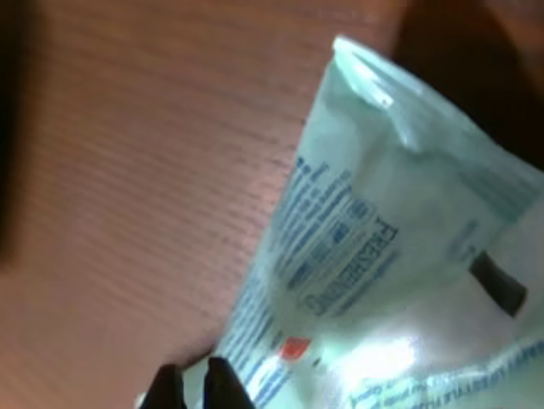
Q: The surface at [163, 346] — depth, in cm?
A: 16.9 cm.
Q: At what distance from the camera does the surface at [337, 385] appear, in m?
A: 0.134 m.
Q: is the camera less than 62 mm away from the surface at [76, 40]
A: No.
